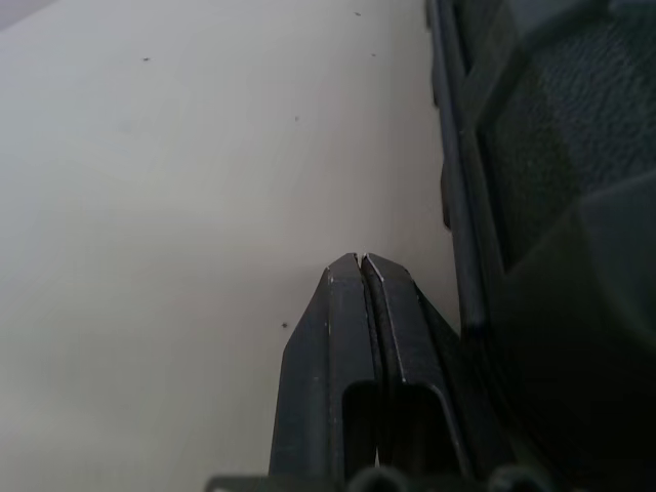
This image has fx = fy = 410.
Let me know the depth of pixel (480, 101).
8.8 centimetres
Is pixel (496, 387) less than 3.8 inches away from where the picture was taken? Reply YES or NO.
YES
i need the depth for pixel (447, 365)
6.3 centimetres
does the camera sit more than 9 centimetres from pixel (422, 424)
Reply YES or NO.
NO
